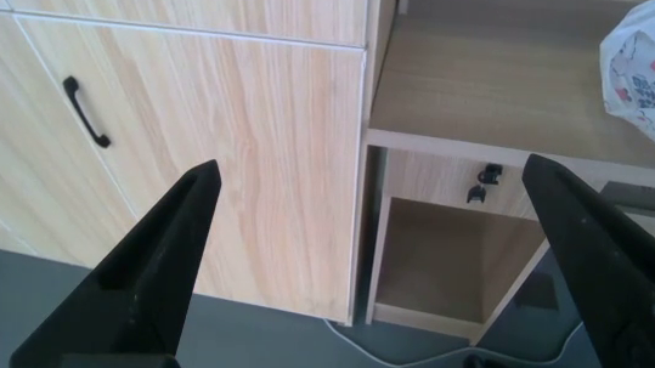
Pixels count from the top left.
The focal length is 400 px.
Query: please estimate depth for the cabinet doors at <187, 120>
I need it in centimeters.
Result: 62.6 cm
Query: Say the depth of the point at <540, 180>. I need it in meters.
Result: 0.123 m
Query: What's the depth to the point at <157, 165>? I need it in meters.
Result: 0.729 m
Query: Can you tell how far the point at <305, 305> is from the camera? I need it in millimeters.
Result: 1020 mm
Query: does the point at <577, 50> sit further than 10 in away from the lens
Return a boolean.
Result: True
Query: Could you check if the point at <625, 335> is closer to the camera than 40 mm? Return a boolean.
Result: False
